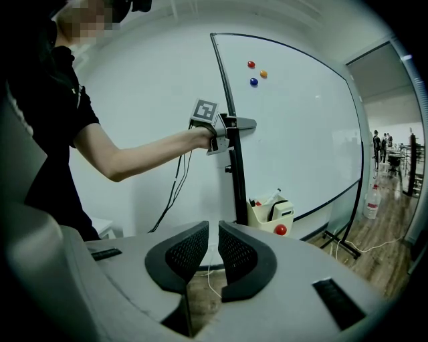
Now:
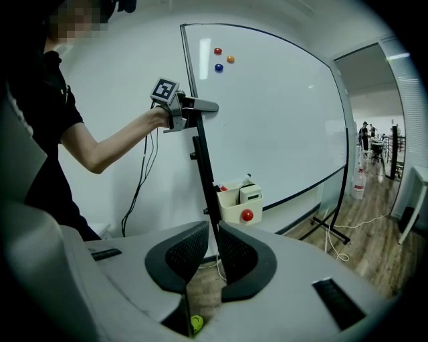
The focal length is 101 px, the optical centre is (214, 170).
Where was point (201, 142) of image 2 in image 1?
moved
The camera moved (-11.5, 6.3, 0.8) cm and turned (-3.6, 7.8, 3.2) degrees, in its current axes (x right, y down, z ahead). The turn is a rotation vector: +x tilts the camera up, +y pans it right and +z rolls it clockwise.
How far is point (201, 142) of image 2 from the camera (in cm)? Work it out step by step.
Match in image 1: it moved, so can't triangulate
Depth by eye ≈ 29.3 cm
